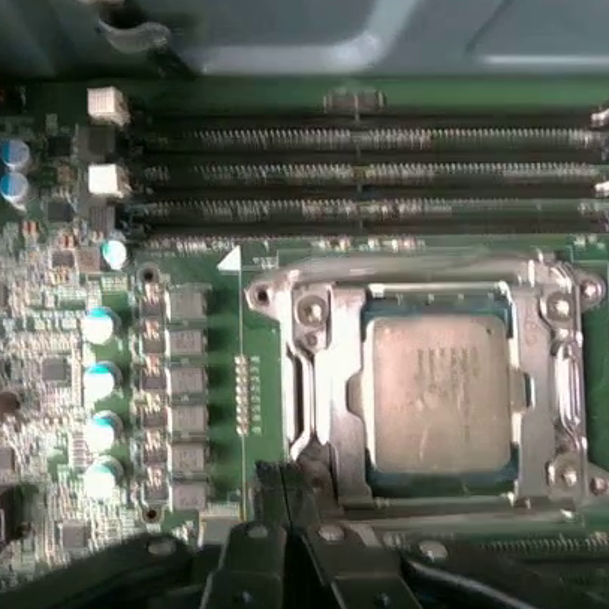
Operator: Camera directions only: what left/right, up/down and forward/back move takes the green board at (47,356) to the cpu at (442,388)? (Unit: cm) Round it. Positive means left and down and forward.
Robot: -11, +1, +0
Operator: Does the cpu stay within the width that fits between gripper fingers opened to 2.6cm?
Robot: No
